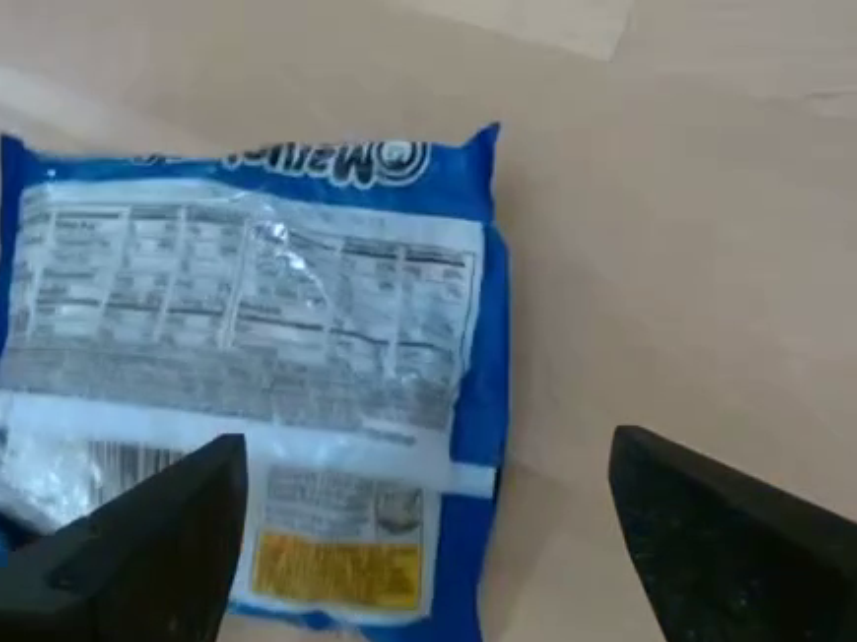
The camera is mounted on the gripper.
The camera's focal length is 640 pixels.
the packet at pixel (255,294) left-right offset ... 3.7 cm to the left
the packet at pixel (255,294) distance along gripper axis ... 4.8 cm
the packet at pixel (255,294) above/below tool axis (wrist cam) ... 1.7 cm up
